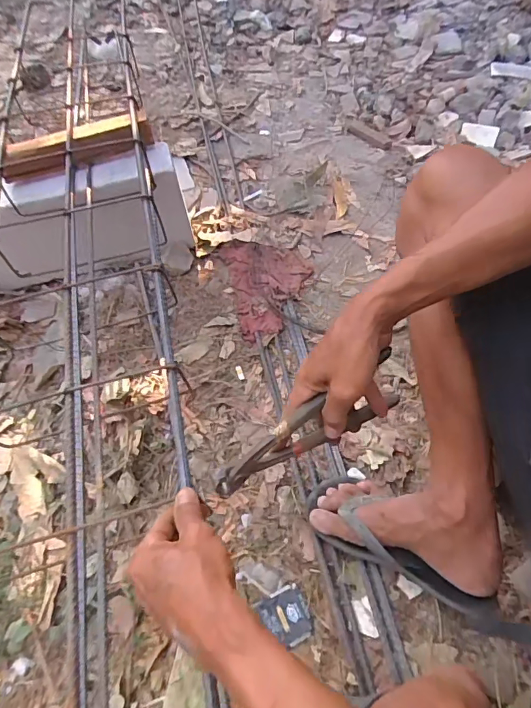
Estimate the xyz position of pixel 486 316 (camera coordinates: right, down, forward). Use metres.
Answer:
(0.238, -0.041, 0.474)

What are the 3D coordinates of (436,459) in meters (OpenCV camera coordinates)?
(0.209, 0.127, 0.552)

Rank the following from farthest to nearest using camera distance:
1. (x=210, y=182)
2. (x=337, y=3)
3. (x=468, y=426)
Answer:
(x=337, y=3), (x=210, y=182), (x=468, y=426)

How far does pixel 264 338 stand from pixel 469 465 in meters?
0.419

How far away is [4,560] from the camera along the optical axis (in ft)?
2.195

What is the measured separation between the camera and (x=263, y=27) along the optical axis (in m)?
1.398

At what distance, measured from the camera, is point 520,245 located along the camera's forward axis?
0.376 metres

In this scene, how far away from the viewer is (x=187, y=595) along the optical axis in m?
0.337

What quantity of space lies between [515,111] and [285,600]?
3.909ft

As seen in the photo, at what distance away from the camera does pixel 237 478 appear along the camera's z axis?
0.453 metres

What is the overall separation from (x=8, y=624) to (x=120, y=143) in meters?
0.720

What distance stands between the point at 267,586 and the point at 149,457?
260mm

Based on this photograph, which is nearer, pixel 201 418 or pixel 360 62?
pixel 201 418

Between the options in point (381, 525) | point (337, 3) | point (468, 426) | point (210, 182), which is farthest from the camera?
point (337, 3)

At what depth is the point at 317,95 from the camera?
4.008 ft

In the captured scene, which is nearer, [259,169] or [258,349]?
[258,349]

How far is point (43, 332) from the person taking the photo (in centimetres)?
88.0

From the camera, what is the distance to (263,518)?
0.679 m

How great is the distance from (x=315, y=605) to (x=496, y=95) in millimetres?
1219

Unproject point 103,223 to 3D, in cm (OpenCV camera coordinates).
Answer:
(-31.5, -25.7, 86.7)

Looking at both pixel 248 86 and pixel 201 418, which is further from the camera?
pixel 248 86

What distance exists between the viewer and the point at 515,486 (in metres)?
0.485

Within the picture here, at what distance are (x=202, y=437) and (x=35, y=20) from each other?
5.073 ft
